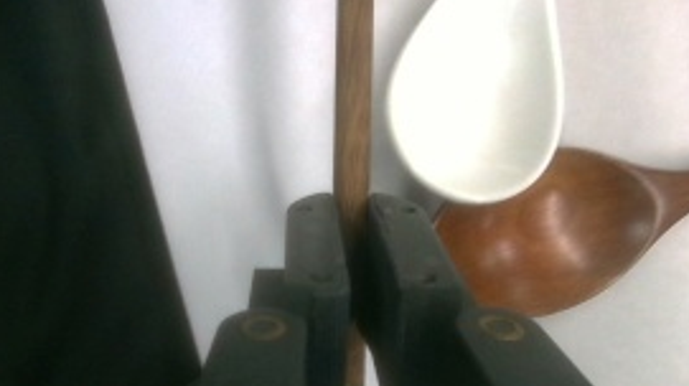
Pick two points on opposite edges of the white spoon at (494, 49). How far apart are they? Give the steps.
Actual size ≈ 3.7 cm
Endpoints: (405, 49), (558, 49)
Size in the image = 558 - 405 = 153 px
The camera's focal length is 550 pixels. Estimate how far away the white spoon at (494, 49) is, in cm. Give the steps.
Depth = focal length * actual size / size in the image = 550 * 3.7 / 153 = 13.3 cm
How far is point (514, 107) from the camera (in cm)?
13.3
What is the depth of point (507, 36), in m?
0.136
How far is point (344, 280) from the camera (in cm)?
7.9
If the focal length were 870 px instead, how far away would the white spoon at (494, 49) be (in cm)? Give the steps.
Depth = focal length * actual size / size in the image = 870 * 3.7 / 153 = 21.0 cm
